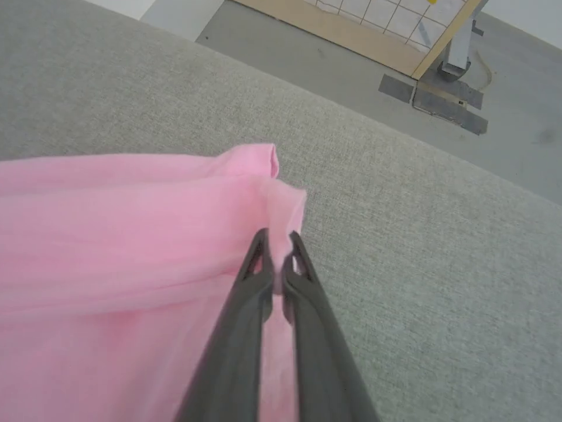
- wooden-framed stand pixel: (448, 35)
- nearest pick (point (171, 58), point (79, 82)): Point (79, 82).
- d(point (539, 312), point (507, 286)): 2.0 cm.
- the grey floor at (536, 117) depth (from camera): 68.3 cm.
